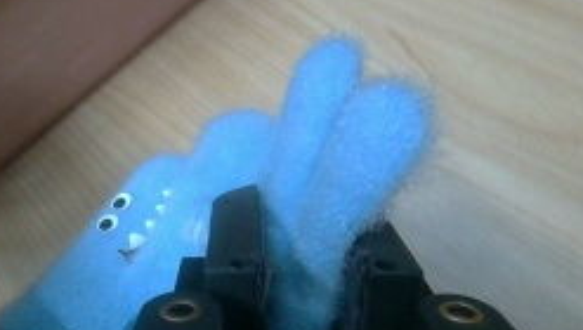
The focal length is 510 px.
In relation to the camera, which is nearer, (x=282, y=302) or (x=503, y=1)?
(x=282, y=302)

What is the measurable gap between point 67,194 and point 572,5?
235 mm

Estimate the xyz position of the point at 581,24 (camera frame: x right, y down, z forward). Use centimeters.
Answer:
(11.5, -5.5, 22.2)

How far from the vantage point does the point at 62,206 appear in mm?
231

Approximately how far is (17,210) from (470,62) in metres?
0.216

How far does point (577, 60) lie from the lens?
0.697 feet

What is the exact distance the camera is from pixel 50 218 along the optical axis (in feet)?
0.751

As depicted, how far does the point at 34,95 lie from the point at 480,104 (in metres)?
0.203

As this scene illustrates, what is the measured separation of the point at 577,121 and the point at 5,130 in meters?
0.248

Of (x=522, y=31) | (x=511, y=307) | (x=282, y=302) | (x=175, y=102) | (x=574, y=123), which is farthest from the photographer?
(x=175, y=102)

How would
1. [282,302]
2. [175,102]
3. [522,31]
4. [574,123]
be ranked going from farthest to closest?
[175,102]
[522,31]
[574,123]
[282,302]

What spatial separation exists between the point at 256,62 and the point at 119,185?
0.289ft

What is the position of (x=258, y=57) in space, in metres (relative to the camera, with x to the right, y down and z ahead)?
(-0.017, -0.052, 0.255)

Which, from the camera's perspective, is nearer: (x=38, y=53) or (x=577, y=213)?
(x=577, y=213)

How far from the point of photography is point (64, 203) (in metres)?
0.231

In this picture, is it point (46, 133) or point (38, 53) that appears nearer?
point (38, 53)

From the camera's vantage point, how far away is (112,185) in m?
0.232

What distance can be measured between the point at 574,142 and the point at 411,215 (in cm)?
6.2

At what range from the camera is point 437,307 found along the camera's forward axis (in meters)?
0.072

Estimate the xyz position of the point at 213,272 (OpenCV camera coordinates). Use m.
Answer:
(-0.011, 0.015, 0.070)

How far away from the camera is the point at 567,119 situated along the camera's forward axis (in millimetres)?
199

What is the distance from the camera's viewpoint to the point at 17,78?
233 millimetres

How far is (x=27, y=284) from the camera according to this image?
211 mm
